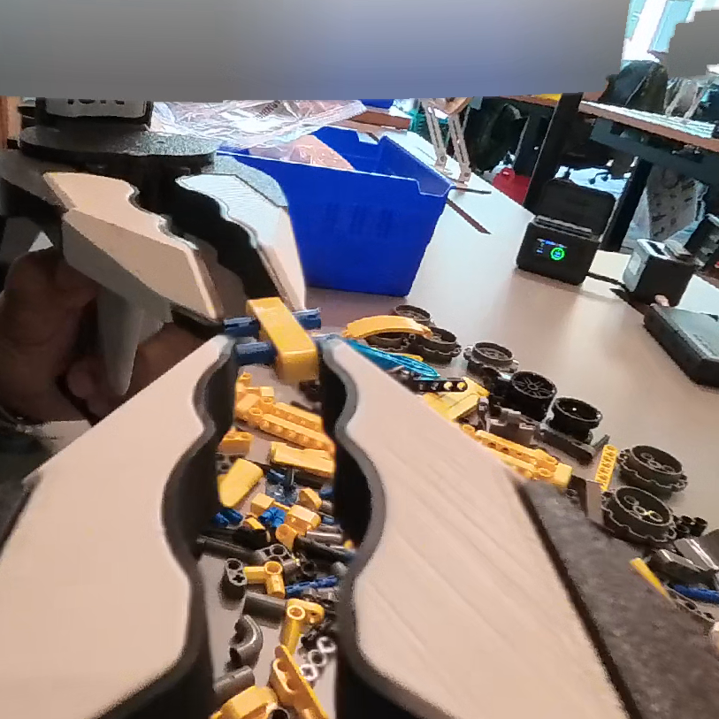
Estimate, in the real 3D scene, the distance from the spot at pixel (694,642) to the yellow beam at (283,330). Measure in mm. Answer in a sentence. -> It comes to 110mm.
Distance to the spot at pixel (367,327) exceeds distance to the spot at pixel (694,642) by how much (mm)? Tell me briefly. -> Roughly 440mm farther from the camera.
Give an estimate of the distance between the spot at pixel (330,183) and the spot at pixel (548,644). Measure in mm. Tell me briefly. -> Around 527mm.
